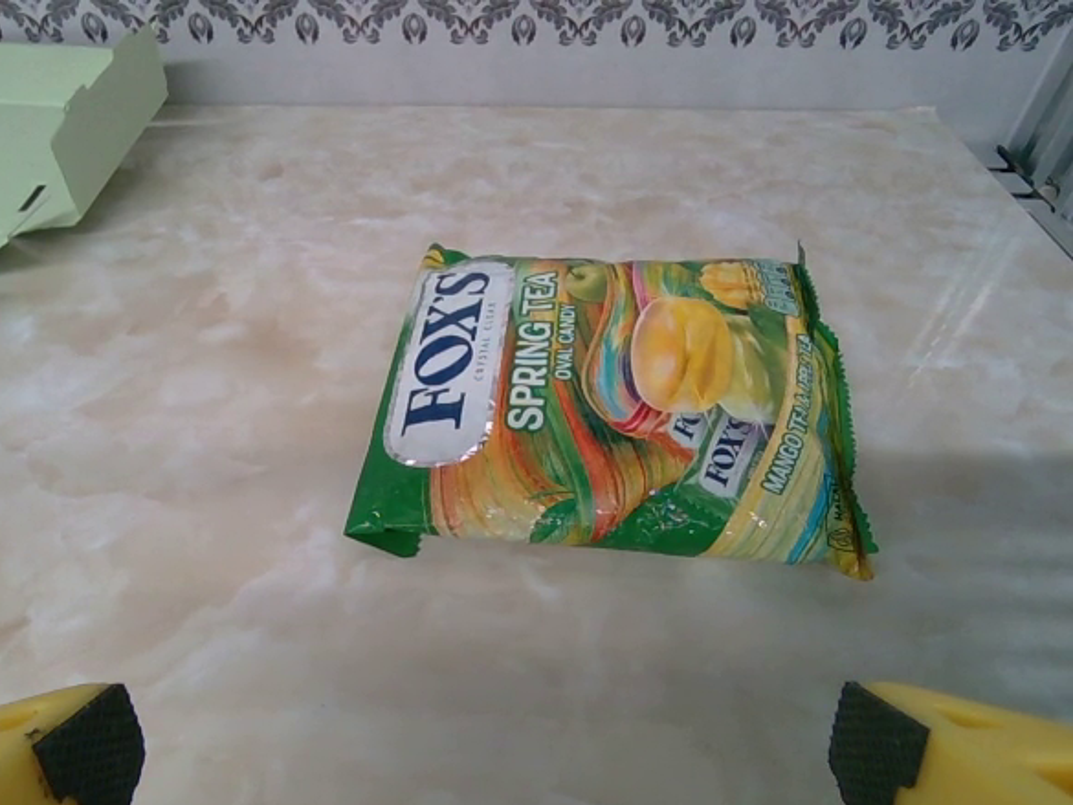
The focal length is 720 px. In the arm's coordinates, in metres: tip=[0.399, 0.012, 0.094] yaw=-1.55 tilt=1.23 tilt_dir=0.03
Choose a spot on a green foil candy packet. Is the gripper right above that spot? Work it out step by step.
Green foil candy packet: pixel (615, 413)
Going straight down, the gripper lands: below the picture
Gap right in the picture: about 0.036 m
Gap up in the picture: about 0.114 m
Picture right, in the arm's axes = (cos(yaw), sin(yaw)) = (cos(-1.55), sin(-1.55)) = (0.021, -1.000)
Picture up, in the arm's axes = (-sin(yaw), cos(yaw)) = (1.000, 0.021)
Move = gap right * picture right + gap up * picture up = 0.036 * (0.021, -1.000) + 0.114 * (1.000, 0.021) = (0.115, -0.034) m
New position = tip + move = (0.399, 0.012) + (0.115, -0.034) = (0.514, -0.022) m
Distance to move = sqrt(0.115^2 + (-0.034)^2) = 0.120 m
Lined up (within 0.02 m)? 0.120 >= 0.02, so no
